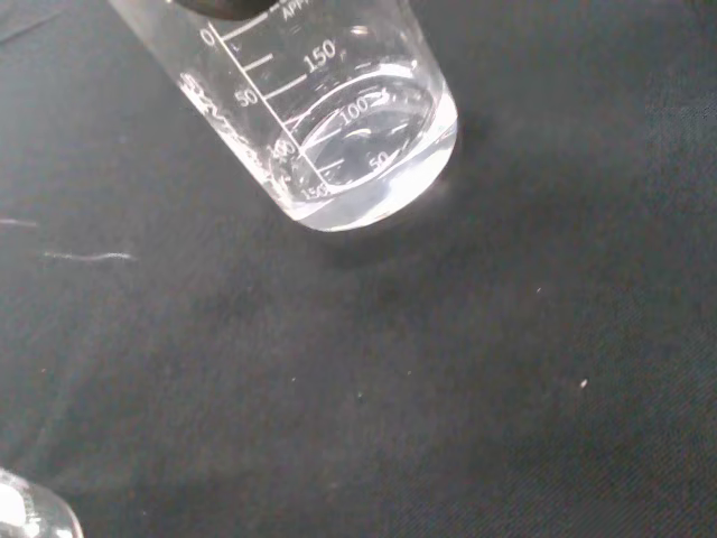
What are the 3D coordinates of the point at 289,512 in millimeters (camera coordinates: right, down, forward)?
(-17, 57, 160)

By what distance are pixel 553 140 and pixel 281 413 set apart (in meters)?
0.106

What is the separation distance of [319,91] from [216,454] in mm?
99

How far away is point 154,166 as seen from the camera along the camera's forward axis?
291 mm

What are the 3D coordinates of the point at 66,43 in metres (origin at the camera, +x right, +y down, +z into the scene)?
(-0.187, -0.144, 0.438)

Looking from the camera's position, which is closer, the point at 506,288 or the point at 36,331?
the point at 506,288

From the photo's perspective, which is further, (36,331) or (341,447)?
(36,331)

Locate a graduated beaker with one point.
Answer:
(350, 133)

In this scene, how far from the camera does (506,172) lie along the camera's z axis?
0.635 ft

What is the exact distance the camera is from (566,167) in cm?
18.5

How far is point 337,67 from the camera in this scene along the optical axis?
0.580 ft

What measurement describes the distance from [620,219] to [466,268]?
39mm

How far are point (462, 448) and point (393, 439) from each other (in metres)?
0.017

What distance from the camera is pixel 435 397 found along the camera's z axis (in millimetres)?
161

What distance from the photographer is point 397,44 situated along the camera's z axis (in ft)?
0.610

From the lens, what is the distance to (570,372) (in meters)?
0.149

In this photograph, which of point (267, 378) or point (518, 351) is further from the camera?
point (267, 378)

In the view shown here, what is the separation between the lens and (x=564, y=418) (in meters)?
0.143
